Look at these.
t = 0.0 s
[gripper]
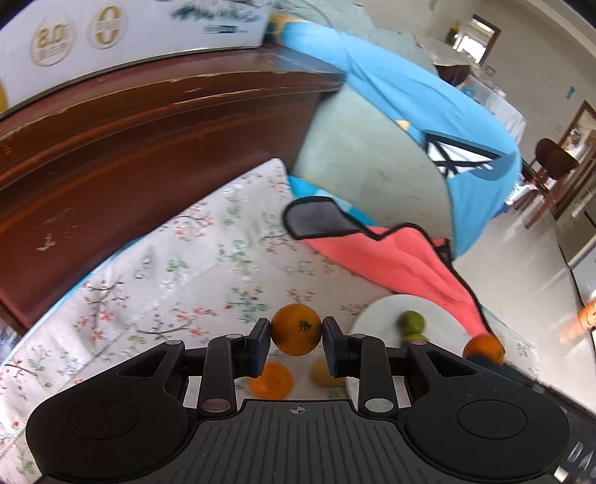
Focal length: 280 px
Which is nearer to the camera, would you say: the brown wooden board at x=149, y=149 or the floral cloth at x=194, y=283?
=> The brown wooden board.
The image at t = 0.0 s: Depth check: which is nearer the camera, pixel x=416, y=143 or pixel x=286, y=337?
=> Pixel x=286, y=337.
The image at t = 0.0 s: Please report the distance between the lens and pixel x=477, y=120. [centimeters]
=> 27.5 cm.
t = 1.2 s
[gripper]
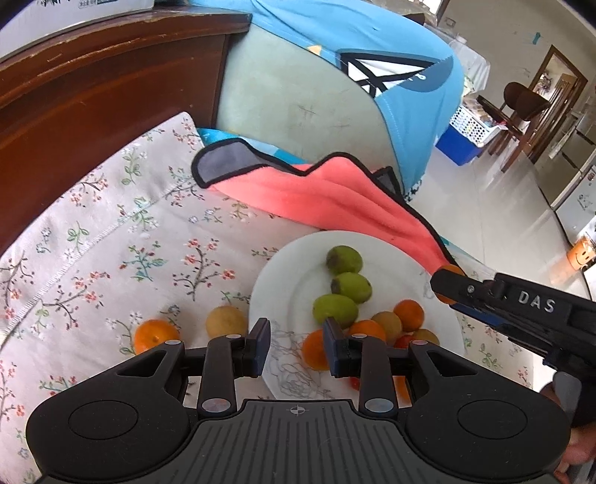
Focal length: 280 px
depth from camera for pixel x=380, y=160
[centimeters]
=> 33.6 cm.
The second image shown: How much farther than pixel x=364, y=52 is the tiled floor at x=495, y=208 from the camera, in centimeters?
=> 106.2 cm.
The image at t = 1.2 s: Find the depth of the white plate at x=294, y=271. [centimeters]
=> 23.9 cm.
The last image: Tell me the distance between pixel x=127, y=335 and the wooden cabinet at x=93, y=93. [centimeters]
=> 21.3 cm.
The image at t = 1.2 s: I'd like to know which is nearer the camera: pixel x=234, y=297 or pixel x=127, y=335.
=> Pixel x=127, y=335.
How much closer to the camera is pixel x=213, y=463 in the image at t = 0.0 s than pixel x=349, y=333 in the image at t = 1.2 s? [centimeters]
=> 16.0 cm.
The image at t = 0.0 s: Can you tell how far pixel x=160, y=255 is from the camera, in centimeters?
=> 23.4 cm.
